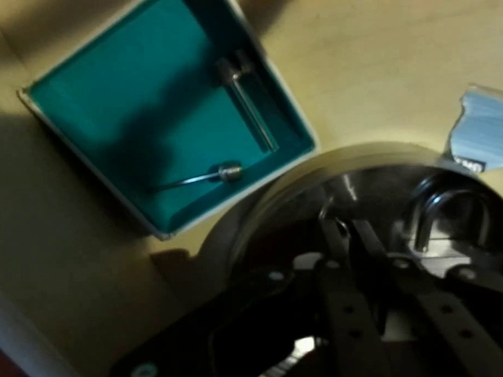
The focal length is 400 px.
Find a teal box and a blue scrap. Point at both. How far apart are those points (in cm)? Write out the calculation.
Teal box: at (119, 82), depth ≈ 13.9 cm
Blue scrap: at (492, 129), depth ≈ 15.8 cm
Difference across the image ≈ 14.0 cm
Depth difference = 15.8 - 13.9 = 1.9 cm
Total distance = sqrt(difference across the image^2 + depth difference^2) = sqrt(14.0^2 + 1.9^2) = 14.1 cm
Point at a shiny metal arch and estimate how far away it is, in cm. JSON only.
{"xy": [424, 229], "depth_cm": 16.5}
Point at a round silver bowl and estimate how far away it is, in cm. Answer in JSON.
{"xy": [382, 149], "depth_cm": 15.8}
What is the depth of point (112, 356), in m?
0.129
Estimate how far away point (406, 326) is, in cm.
10.2
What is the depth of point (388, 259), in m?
0.129
